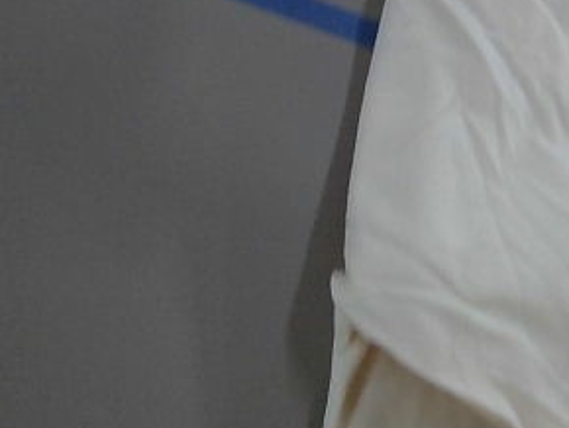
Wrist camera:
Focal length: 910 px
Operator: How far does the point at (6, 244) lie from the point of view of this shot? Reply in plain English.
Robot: Somewhere near 29 centimeters.
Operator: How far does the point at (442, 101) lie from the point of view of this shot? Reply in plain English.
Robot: Somewhere near 30 centimeters.
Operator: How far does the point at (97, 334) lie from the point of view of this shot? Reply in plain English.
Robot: Somewhere near 29 centimeters.
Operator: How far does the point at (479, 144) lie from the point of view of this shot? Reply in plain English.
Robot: Somewhere near 30 centimeters.
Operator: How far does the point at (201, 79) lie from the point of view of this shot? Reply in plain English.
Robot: Somewhere near 30 centimeters.
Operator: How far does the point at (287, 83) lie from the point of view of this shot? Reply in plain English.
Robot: Somewhere near 30 centimeters.
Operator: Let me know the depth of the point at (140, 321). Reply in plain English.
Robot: About 29 centimeters from the camera.
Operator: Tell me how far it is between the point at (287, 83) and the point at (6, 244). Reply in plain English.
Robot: It's about 10 centimeters.
